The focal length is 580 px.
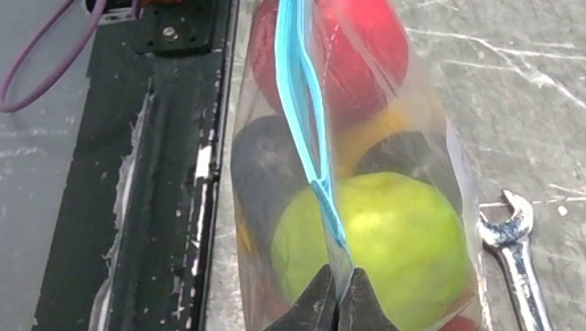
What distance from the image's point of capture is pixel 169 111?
509 mm

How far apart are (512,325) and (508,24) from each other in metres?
0.27

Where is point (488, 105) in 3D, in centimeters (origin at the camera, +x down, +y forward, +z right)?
(-4.8, 45.0, 15.7)

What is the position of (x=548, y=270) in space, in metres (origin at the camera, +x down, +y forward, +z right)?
(0.071, 0.367, 0.172)

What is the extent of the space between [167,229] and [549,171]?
289 mm

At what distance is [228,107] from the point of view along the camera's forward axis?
0.50m

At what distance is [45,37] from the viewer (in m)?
0.59

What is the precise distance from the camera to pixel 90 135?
508mm

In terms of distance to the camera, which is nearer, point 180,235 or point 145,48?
point 180,235

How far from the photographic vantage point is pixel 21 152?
515 mm

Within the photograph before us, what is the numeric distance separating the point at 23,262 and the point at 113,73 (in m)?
0.18

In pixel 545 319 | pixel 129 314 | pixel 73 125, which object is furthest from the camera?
pixel 73 125

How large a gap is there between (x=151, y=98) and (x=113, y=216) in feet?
0.38

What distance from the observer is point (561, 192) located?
1.298 feet

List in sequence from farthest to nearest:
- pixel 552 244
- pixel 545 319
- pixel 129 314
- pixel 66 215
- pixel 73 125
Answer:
pixel 73 125 > pixel 66 215 > pixel 129 314 > pixel 552 244 > pixel 545 319

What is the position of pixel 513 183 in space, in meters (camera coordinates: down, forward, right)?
(0.013, 0.408, 0.162)

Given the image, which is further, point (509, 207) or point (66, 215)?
point (66, 215)

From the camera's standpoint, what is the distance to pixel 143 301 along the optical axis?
1.368 feet

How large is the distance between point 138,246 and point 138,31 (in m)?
0.23

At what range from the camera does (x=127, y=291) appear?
422mm

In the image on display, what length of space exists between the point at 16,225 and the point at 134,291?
122 millimetres

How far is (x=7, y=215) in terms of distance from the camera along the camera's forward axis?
48.2 centimetres

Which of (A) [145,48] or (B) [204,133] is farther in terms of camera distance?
(A) [145,48]
